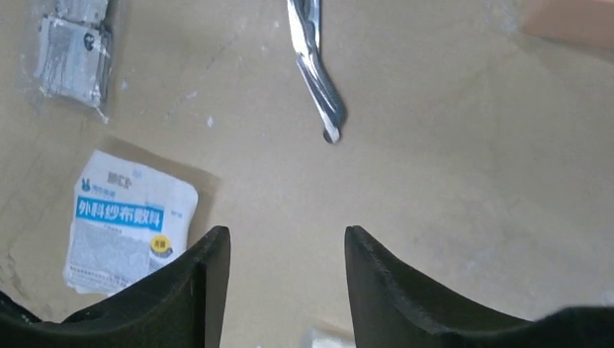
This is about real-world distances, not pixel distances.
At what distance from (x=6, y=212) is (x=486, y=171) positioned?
373 mm

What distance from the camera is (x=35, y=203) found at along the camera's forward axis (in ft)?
1.118

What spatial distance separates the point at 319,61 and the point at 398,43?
0.046 meters

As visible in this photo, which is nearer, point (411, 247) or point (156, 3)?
point (411, 247)

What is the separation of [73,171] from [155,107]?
0.092 m

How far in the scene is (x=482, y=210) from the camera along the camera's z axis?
9.77 inches

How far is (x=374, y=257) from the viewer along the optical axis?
109mm

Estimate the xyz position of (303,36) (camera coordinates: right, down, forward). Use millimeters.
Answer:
(-3, -82, 258)

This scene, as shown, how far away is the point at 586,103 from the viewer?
0.226 meters

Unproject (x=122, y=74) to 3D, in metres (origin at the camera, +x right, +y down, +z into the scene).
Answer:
(-0.130, -0.070, 0.299)

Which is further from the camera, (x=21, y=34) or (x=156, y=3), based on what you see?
(x=21, y=34)

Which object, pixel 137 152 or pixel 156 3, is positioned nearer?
pixel 156 3

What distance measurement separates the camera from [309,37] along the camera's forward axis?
25.6cm

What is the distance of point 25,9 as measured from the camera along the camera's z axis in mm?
312

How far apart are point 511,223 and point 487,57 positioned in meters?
0.093

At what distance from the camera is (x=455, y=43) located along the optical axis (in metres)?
0.239

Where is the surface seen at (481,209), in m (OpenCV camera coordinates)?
(0.099, 0.020, 0.248)

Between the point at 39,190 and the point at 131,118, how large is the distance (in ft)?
0.366

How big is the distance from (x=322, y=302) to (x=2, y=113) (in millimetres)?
293

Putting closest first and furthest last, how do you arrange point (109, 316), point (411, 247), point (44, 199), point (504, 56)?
1. point (109, 316)
2. point (504, 56)
3. point (411, 247)
4. point (44, 199)

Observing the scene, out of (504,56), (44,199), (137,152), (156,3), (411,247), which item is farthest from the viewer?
(44,199)

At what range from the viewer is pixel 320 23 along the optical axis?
256 millimetres

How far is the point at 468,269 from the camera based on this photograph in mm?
256
